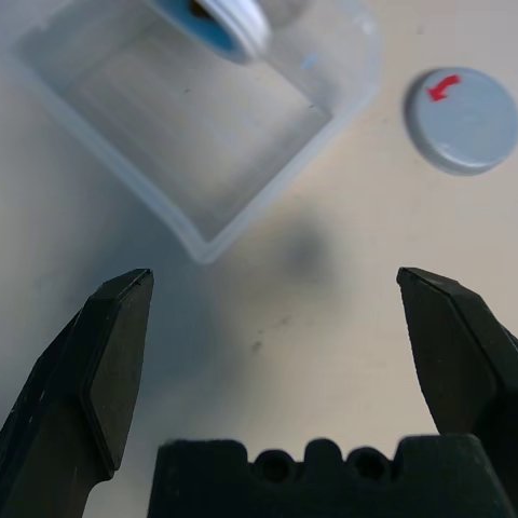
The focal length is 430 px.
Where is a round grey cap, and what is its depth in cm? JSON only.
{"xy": [463, 120], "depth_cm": 18.1}
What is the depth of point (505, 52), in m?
0.205
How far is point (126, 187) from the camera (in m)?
0.177
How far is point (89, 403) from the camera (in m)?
0.077
